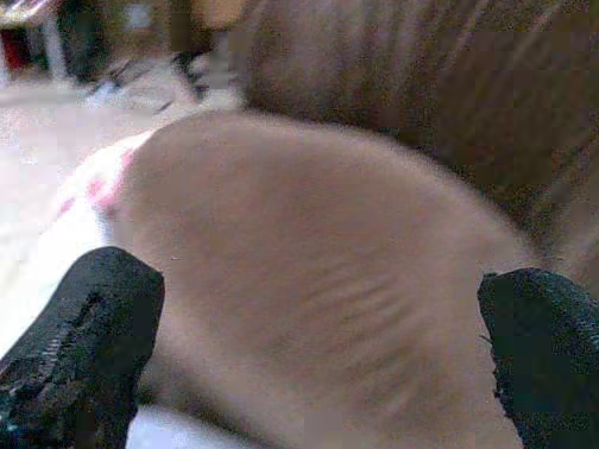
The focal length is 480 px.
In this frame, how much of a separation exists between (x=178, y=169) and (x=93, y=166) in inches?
7.17

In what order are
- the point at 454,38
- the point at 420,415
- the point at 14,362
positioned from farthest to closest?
1. the point at 454,38
2. the point at 420,415
3. the point at 14,362

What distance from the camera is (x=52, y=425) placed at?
57 mm

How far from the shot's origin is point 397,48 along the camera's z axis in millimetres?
804

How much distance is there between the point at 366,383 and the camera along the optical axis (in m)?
0.416

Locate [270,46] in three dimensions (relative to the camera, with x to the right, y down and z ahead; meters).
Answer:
(-0.050, -0.303, 0.828)

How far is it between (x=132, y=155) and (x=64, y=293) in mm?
756

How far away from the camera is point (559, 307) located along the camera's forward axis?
7.7 cm

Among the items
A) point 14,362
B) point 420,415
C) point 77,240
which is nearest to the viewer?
point 14,362

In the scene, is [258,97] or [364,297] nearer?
[364,297]

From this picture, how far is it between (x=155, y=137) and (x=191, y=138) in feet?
0.268

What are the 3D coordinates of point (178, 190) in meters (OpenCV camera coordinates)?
(-0.154, -0.043, 0.613)

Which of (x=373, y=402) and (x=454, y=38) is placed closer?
(x=373, y=402)

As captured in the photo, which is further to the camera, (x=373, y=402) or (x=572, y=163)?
(x=572, y=163)

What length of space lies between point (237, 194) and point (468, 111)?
1.237 feet

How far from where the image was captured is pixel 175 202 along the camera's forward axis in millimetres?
596

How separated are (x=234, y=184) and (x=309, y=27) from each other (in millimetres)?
356

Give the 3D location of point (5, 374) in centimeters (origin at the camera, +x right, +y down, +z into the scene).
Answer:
(-3.6, 1.9, 5.8)

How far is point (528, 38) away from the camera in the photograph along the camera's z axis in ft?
2.198

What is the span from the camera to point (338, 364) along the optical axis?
1.394 feet

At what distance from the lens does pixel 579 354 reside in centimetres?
7.2

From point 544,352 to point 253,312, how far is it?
0.394 metres

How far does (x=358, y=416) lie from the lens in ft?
1.305
